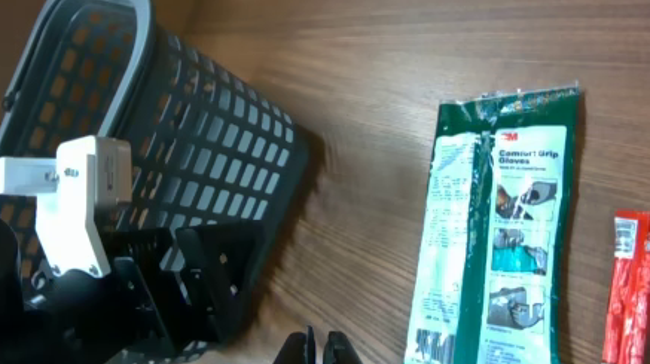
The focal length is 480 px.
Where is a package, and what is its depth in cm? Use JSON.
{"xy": [479, 361], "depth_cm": 41.2}
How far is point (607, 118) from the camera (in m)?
0.416
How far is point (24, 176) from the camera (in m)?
0.273
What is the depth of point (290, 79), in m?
0.684
